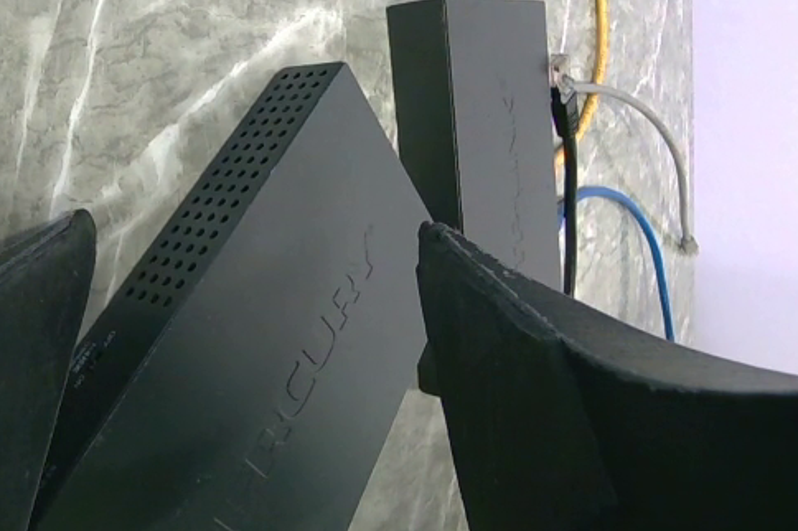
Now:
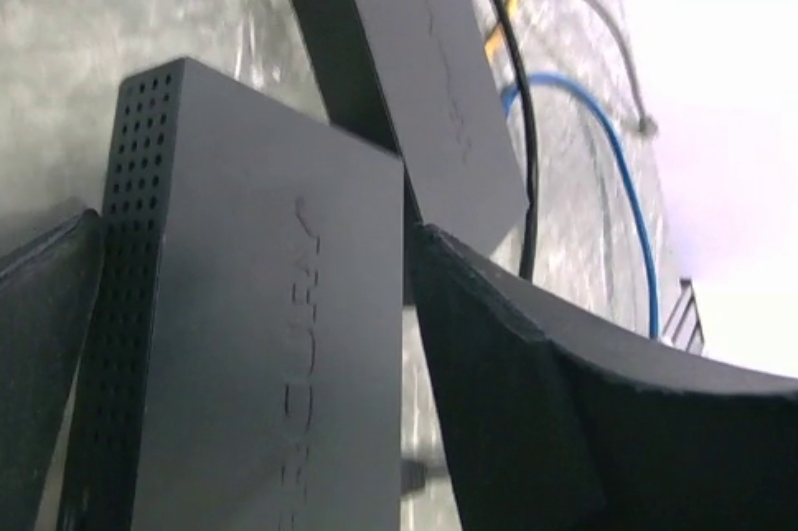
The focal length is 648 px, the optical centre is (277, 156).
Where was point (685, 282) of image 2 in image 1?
hidden
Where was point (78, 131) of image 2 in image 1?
hidden
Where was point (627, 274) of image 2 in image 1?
hidden
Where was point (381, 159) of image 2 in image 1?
hidden
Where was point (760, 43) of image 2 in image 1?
out of view
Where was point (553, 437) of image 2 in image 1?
on the gripper
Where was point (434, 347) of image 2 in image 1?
on the gripper
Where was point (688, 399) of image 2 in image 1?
on the gripper
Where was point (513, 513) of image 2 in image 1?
on the gripper
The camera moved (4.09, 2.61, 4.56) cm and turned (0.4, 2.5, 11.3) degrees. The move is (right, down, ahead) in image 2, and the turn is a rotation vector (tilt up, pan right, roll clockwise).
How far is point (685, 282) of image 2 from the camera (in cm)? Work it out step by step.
Same point in image 1: hidden, so can't triangulate
Estimated depth ≈ 68.7 cm
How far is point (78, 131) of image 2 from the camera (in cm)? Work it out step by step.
Same point in image 1: hidden, so can't triangulate
Estimated depth ≈ 15.6 cm
